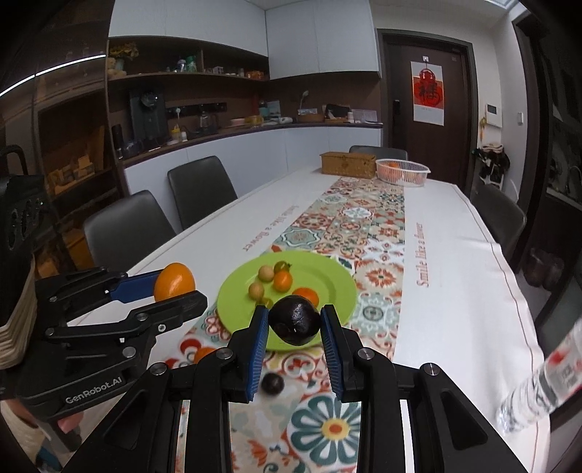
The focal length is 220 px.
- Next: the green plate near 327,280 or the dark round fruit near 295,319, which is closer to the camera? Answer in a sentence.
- Of the two, the green plate near 327,280 and the dark round fruit near 295,319, the one nearest the camera is the dark round fruit.
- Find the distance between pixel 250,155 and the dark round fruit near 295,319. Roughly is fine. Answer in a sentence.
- A string stretched from pixel 250,155 to the dark round fruit near 295,319 would measure 160 centimetres.
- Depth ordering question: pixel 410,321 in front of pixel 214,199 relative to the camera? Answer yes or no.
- yes
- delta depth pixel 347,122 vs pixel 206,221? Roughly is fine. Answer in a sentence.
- From the viewpoint, pixel 347,122 is farther than pixel 206,221 by approximately 106 centimetres.
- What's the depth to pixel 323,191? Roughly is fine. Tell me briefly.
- In camera coordinates, pixel 323,191 has a depth of 80 centimetres.
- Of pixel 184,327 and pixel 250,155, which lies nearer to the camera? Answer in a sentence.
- Comparing how far pixel 184,327 and pixel 250,155 are from the camera, the nearer is pixel 184,327.
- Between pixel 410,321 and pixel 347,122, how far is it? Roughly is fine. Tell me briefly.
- Pixel 347,122 and pixel 410,321 sit about 190 centimetres from each other.
